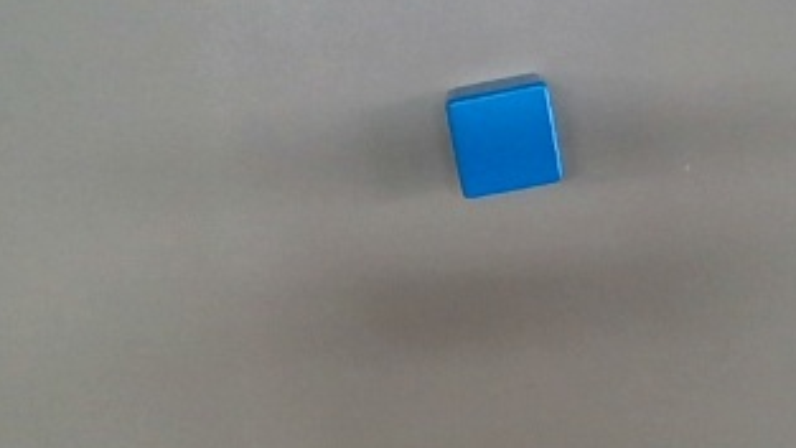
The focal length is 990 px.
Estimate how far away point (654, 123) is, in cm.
52.2
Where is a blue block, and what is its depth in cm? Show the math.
Pixel: (504, 128)
Endpoints: (493, 81), (515, 189)
Span in the image = √((515 − 493)² + (189 − 81)²) = 110 px
Real span ≈ 5.3 cm
Distance from the camera = focal length × real span ÷ span in the image = 990 × 5.3 ÷ 110 = 47.7 cm
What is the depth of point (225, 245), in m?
0.538
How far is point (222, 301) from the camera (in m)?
0.544
